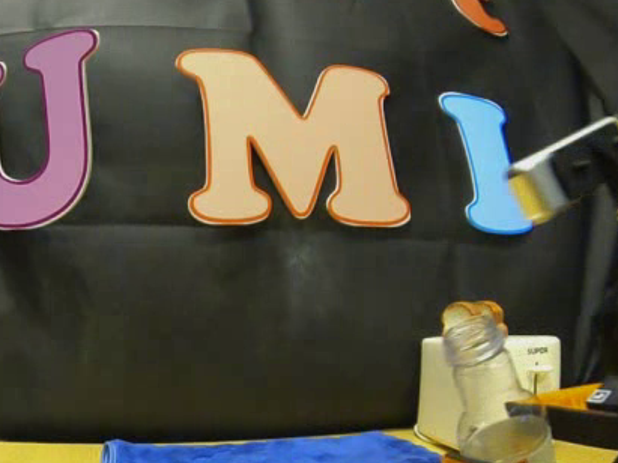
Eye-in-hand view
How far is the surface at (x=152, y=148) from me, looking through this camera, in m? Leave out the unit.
0.651
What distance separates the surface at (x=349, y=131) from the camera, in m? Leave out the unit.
0.768
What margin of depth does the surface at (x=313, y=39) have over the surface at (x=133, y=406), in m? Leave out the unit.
0.242
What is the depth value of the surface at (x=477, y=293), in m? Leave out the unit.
0.766
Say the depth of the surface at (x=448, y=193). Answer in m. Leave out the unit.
0.804
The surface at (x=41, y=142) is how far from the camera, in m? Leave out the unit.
0.568
